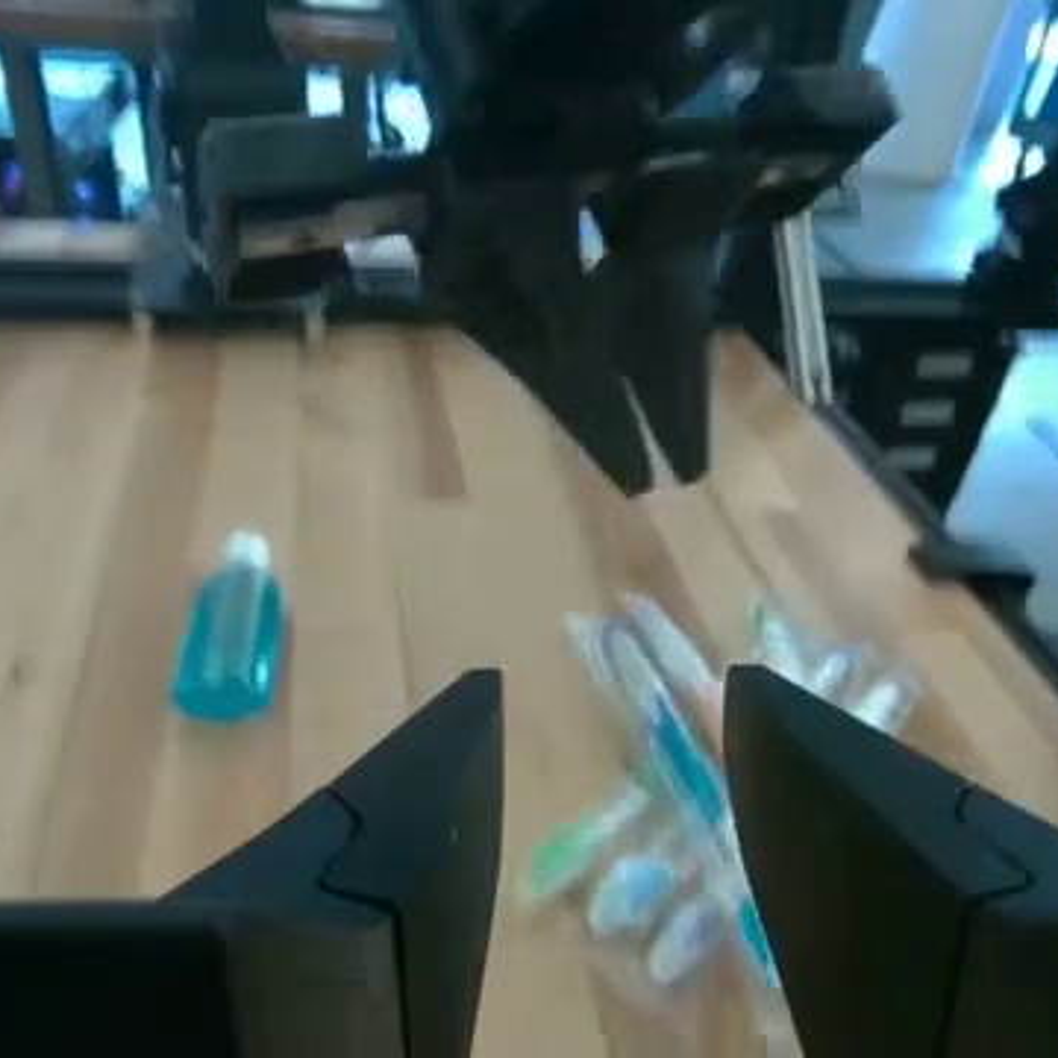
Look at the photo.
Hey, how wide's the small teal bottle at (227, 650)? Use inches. Roughly 1.4 in.
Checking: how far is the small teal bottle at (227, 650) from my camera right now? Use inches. Roughly 13.9 in.
